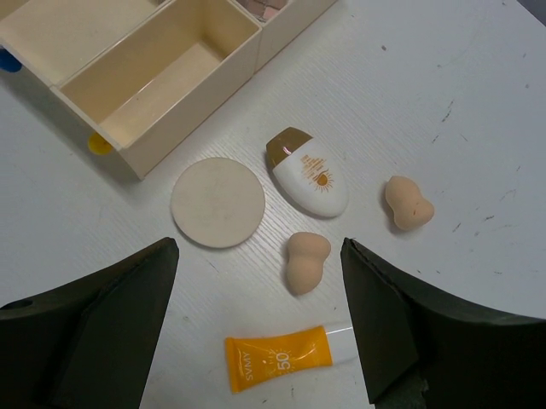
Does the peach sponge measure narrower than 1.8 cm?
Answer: Nope.
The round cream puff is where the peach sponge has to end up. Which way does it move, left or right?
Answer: Left.
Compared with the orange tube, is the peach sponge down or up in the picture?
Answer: Up.
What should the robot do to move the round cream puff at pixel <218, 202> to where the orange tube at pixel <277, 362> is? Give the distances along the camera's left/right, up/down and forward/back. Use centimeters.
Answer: 5.5 cm right; 13.5 cm down; 3.8 cm back.
